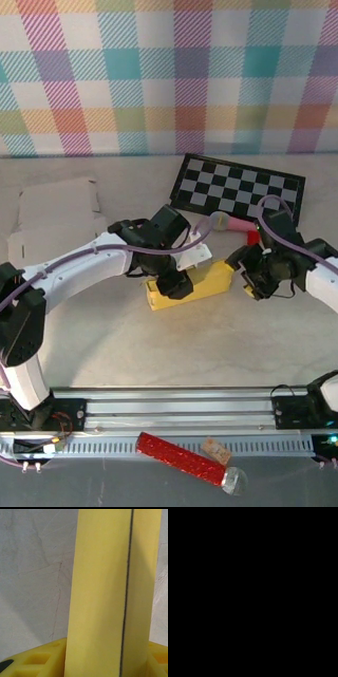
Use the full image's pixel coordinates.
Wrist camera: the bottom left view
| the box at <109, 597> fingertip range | 4.9cm. |
